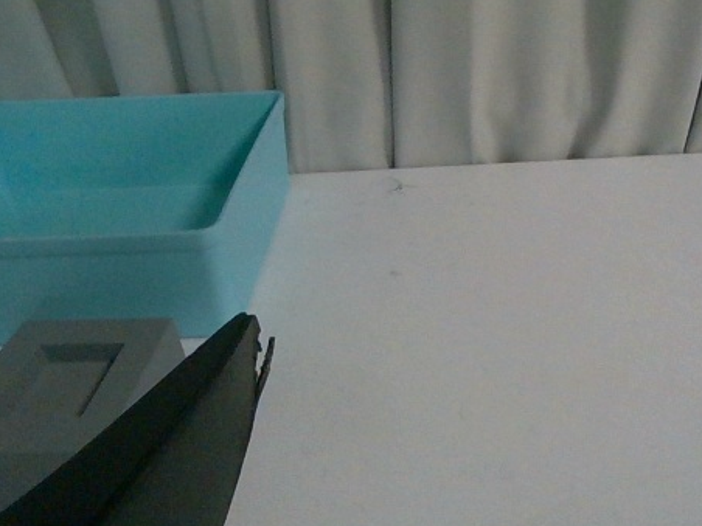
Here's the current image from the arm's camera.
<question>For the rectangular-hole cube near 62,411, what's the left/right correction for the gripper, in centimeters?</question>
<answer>Left 20.2 cm.</answer>
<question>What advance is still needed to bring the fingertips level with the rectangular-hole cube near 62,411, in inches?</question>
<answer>Around 5.5 in.</answer>
